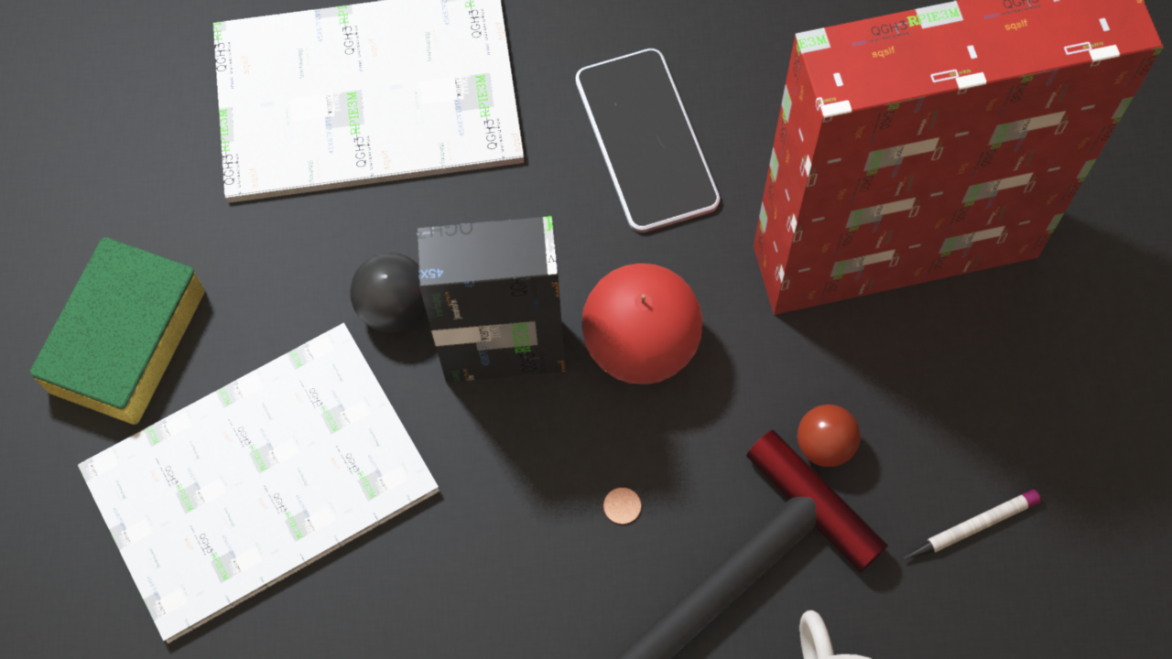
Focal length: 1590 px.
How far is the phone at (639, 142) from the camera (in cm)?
121.4
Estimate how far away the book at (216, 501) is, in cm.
107.6
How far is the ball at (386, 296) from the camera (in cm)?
111.5
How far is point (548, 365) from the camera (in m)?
1.13
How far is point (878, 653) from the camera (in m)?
1.06
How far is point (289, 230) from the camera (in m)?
1.19
